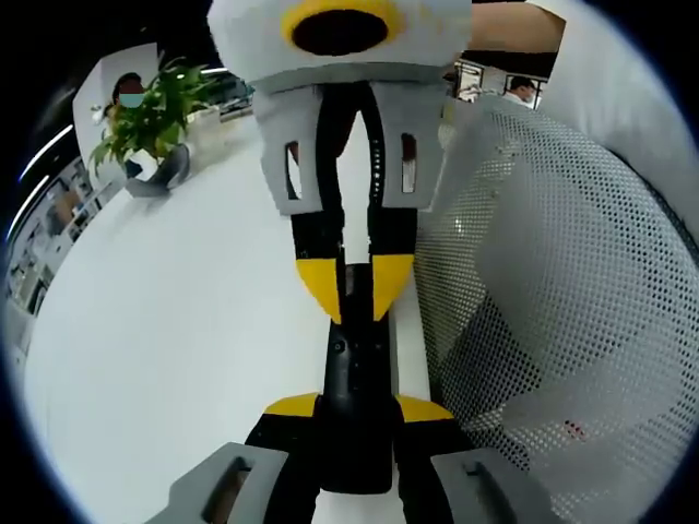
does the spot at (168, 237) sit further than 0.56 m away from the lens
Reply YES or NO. NO
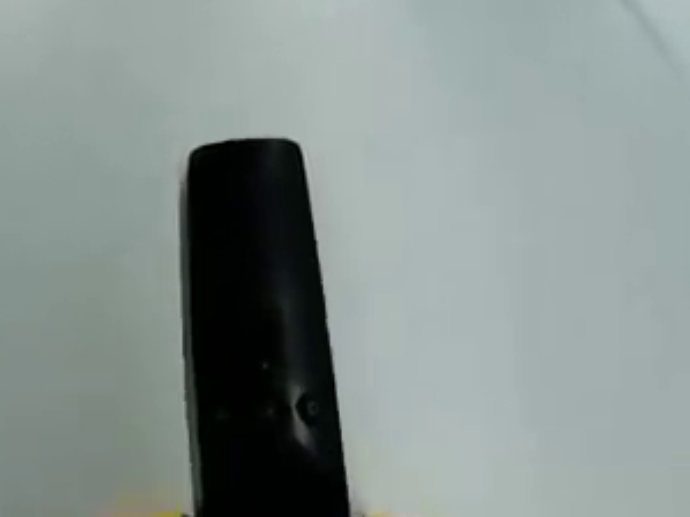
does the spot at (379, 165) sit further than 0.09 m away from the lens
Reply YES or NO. YES
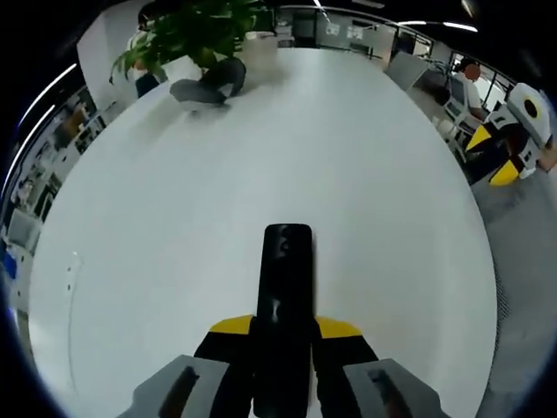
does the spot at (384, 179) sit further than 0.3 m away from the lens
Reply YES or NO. NO
